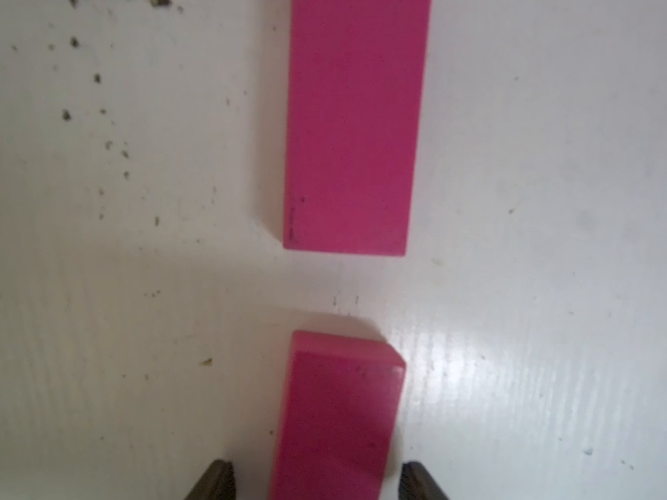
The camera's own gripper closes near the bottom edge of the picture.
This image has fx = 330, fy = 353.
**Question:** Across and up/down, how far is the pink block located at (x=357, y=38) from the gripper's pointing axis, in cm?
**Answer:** Right by 0.8 centimeters; up by 10.1 centimeters

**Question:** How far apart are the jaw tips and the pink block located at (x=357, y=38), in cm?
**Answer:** Approximately 10.3 centimeters

